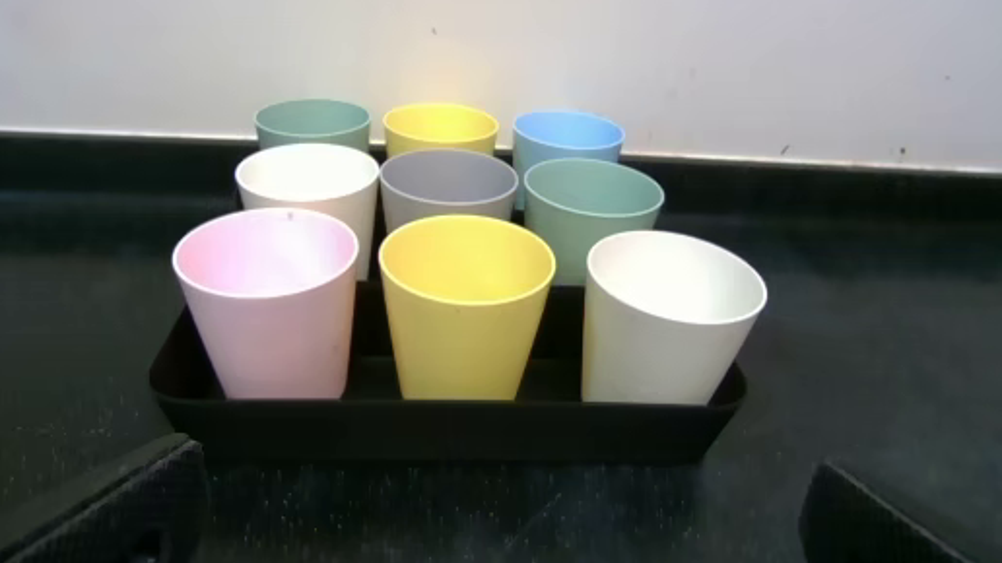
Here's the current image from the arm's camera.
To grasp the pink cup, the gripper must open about 66 millimetres.
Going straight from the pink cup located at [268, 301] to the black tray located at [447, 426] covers 91 millimetres.
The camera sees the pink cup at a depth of 236 millimetres.
